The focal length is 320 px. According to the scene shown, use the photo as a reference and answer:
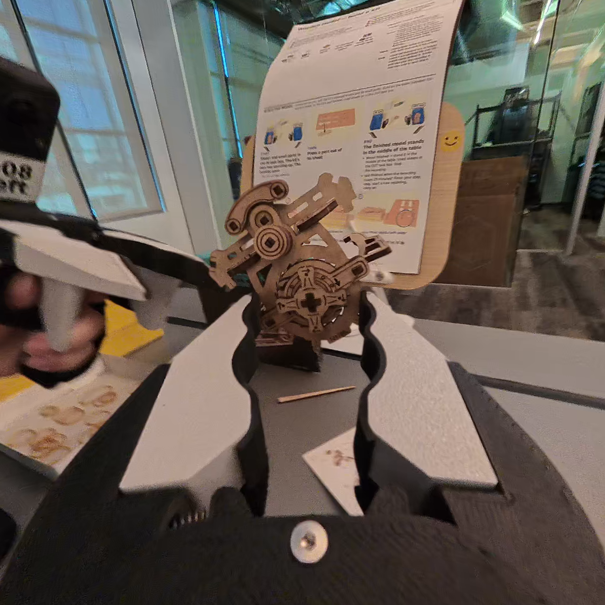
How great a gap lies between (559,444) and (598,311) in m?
2.380

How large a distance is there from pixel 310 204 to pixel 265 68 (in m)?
5.600

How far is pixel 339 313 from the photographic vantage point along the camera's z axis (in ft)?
0.459

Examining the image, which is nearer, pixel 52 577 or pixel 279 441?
pixel 52 577

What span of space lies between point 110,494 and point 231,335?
0.052 meters

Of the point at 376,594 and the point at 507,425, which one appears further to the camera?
the point at 507,425

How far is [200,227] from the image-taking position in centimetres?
357.1

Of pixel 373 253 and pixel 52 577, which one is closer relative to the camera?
pixel 52 577

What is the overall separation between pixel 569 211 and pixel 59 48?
6.397 meters

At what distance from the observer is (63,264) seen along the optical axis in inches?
5.72

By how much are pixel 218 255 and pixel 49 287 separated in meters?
0.093

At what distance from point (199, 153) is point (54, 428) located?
3.296m

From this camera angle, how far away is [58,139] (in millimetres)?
2655

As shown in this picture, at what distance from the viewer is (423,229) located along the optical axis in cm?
41.0

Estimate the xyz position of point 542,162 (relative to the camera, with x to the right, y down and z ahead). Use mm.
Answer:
(3557, -2062, 4721)

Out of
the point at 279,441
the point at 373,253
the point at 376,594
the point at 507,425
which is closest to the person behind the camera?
the point at 376,594

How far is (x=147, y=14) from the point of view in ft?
9.617

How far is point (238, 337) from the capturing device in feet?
0.337

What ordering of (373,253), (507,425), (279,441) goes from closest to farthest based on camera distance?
(507,425)
(373,253)
(279,441)

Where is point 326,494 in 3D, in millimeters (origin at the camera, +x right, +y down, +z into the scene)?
(22, 180, 287)

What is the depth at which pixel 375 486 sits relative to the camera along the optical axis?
10.87 inches

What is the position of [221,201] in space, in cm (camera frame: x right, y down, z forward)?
(-88.6, -108.7, 360.2)

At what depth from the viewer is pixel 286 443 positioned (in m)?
0.349
